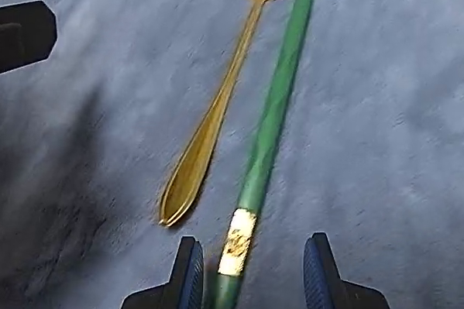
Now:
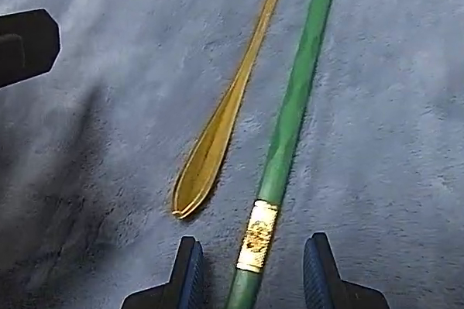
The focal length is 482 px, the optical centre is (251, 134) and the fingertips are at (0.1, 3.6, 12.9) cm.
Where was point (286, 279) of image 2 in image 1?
[265, 283]
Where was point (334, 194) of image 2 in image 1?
[309, 203]
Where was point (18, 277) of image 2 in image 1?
[17, 283]
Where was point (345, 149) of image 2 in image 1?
[320, 160]
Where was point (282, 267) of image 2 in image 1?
[261, 271]
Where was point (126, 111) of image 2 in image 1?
[118, 126]
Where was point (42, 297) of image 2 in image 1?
[41, 302]
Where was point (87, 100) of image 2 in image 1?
[81, 116]
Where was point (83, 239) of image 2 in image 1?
[78, 247]
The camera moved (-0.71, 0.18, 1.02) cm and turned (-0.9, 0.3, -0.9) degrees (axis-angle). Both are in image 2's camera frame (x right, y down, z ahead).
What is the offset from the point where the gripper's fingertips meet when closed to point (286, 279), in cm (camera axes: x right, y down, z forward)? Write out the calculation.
In image 1: (265, 283)
Lens distortion: small
Corrected for the turn = (265, 283) rotated by (0.9, -0.3, 0.9) degrees = (260, 275)
Disparity in x = 260 - 286 = -26 px
Pixels from centre = 260 - 251 = 9 px
Depth = (focal length * move right - pixels from centre * move ahead) / disparity = (482 * (-0.71) - 9 * 1.02) / (-26) = (-342.22 - 9.18) / (-26) = -351.4 / (-26) = 13.5 cm
Right of the camera = (x - centre x) * depth / focal length = (286 - 251) * 13.5 / 482 = 1.0 cm
Down from the camera = (y - centre y) * depth / focal length = (279 - 134) * 13.5 / 482 = 4.1 cm
Offset = (right, down, depth) - fingertips = (1.0, 4.1, 13.5) - (0.1, 3.6, 12.9) = (0.9, 0.5, 0.6) cm
Is that point where the fingertips would close? yes
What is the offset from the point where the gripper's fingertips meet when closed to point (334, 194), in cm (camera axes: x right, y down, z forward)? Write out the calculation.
In image 1: (309, 203)
Lens distortion: small
Corrected for the turn = (309, 203) rotated by (0.9, -0.3, 0.9) degrees = (305, 196)
Disparity in x = 305 - 334 = -29 px
Pixels from centre = 305 - 251 = 54 px
Depth = (focal length * move right - pixels from centre * move ahead) / disparity = (482 * (-0.71) - 54 * 1.02) / (-29) = (-342.22 - 55.08) / (-29) = -397.3 / (-29) = 13.7 cm
Right of the camera = (x - centre x) * depth / focal length = (334 - 251) * 13.7 / 482 = 2.4 cm
Down from the camera = (y - centre y) * depth / focal length = (194 - 134) * 13.7 / 482 = 1.7 cm
Offset = (right, down, depth) - fingertips = (2.4, 1.7, 13.7) - (0.1, 3.6, 12.9) = (2.3, -1.9, 0.8) cm
Is that point where the fingertips would close? maybe
